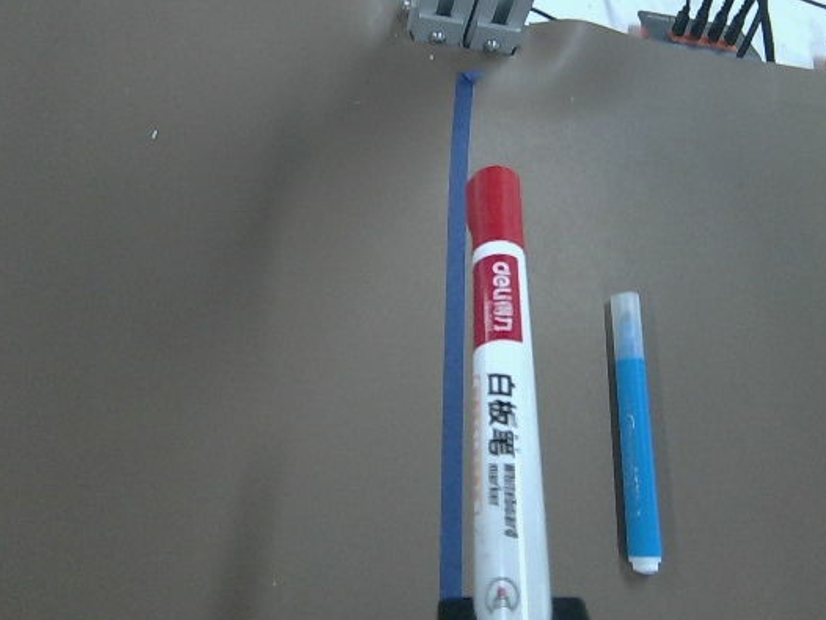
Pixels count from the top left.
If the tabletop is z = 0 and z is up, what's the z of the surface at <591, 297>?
0.0 cm

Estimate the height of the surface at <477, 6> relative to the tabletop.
3.9 cm

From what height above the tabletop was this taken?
35.1 cm

